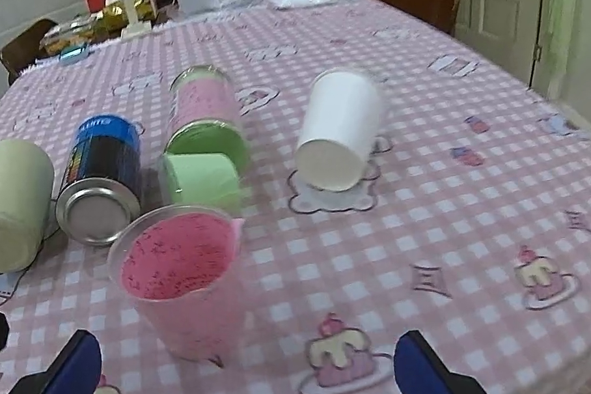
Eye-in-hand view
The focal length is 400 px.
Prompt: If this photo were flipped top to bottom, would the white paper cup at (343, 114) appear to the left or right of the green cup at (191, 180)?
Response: right

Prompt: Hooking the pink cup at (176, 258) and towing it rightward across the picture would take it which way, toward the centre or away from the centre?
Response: toward the centre

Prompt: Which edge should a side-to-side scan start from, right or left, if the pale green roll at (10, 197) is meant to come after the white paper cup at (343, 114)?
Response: right

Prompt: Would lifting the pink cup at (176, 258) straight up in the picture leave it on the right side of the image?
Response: no

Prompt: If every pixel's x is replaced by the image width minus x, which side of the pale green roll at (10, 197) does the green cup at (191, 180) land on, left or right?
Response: left

